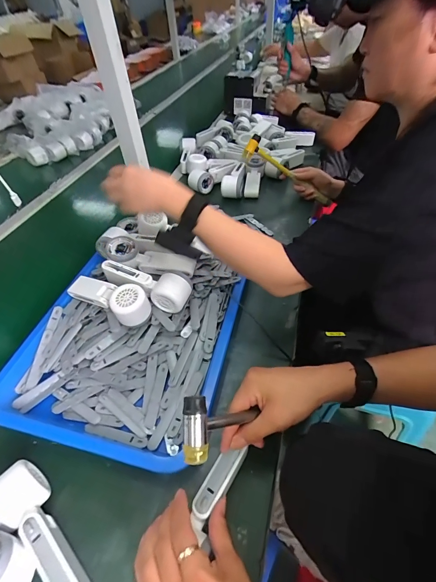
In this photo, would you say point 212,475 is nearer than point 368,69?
Yes

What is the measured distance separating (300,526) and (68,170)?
1.322m

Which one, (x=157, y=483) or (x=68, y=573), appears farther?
(x=157, y=483)

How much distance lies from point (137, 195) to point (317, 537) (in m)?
0.492

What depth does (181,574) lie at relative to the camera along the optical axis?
0.843 feet

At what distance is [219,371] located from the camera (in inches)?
18.69

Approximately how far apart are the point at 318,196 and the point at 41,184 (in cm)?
111.9

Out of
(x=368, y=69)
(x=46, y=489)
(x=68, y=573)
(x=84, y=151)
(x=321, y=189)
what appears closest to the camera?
(x=68, y=573)

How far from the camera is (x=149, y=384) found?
1.521 ft

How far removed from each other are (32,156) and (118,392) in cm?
105.3

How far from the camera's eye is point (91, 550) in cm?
34.3

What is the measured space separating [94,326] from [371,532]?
0.471 m

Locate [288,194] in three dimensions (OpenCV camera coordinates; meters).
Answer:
(0.190, -0.259, 0.811)

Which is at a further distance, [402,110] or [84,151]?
[84,151]

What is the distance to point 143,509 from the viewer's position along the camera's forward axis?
370 millimetres

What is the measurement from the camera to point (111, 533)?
0.353 meters

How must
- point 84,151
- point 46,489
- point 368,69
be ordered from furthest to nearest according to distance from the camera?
point 84,151
point 368,69
point 46,489

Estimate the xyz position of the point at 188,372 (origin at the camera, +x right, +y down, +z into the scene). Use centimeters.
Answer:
(-4.5, 12.5, 46.4)

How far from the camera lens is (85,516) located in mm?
363

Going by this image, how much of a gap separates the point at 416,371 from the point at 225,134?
1026 millimetres

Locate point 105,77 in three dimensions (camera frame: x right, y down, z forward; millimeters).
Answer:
(-224, -426, 604)

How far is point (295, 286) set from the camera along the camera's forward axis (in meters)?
0.451

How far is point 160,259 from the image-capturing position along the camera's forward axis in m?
0.569
